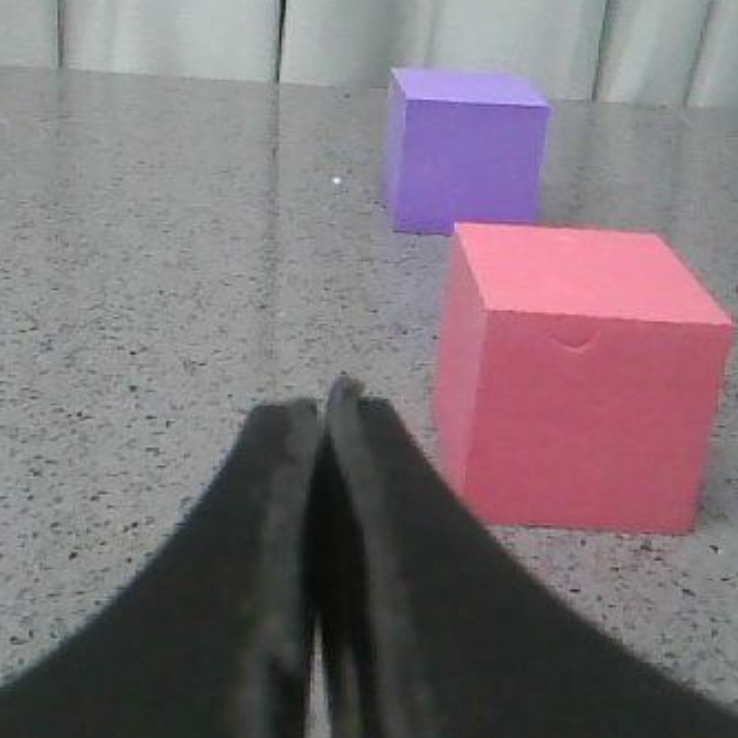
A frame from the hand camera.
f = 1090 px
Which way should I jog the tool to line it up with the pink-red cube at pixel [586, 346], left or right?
For the pink-red cube at pixel [586, 346], it's right.
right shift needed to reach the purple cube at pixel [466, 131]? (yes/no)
yes
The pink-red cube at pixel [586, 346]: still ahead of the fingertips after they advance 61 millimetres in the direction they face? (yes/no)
yes
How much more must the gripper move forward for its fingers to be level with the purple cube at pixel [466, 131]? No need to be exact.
Approx. 35 centimetres.
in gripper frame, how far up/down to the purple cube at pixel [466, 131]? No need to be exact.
Go 5 centimetres down.
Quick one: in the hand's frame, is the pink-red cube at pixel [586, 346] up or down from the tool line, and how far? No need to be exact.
The gripper should go 5 centimetres down.
